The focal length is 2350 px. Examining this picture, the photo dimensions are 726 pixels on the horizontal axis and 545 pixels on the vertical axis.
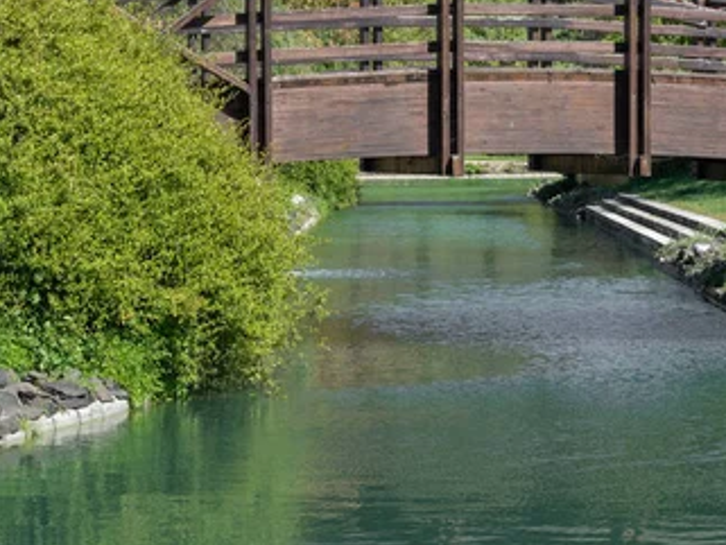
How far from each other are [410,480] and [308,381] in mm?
6376

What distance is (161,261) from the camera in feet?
78.1

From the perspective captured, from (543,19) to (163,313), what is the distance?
5.85 metres

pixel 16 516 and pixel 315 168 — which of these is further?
pixel 315 168

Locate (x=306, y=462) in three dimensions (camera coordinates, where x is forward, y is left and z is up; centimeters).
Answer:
(2194, 53, -177)

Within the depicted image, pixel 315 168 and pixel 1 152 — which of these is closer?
pixel 1 152

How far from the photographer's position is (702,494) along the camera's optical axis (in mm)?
20443

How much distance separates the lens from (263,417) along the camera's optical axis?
2447cm

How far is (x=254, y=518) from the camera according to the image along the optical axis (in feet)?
63.5

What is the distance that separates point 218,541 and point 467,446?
4.90m

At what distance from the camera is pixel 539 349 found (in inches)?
1208

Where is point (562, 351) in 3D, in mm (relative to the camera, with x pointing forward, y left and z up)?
(30465, -2572, -1022)

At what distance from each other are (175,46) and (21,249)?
3461 mm

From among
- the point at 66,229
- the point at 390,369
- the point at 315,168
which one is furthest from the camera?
the point at 315,168

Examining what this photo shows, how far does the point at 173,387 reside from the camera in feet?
82.4

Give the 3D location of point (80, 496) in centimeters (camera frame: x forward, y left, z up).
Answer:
(2013, 241, -191)

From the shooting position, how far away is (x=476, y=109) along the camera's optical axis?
88.4 ft

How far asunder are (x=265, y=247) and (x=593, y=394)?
432 cm

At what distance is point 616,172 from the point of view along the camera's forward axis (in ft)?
93.9

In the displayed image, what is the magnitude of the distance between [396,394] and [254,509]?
22.1ft

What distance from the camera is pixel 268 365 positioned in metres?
26.8

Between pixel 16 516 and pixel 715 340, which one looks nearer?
pixel 16 516

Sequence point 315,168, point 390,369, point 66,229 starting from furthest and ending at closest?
point 315,168 → point 390,369 → point 66,229
